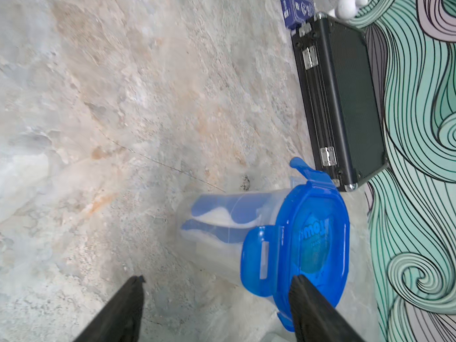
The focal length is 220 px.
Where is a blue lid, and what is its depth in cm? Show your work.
Position in the image: (305, 243)
Opposite edges: (273, 299), (338, 191)
Span in the image = sqrt((338 - 273)**2 + (299 - 191)**2) = 126 px
Actual span ~ 8.5 cm
Distance = focal length * actual span / span in the image = 220 * 8.5 / 126 = 14.8 cm
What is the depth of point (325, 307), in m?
0.076
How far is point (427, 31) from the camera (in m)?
0.519
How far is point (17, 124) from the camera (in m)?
0.176
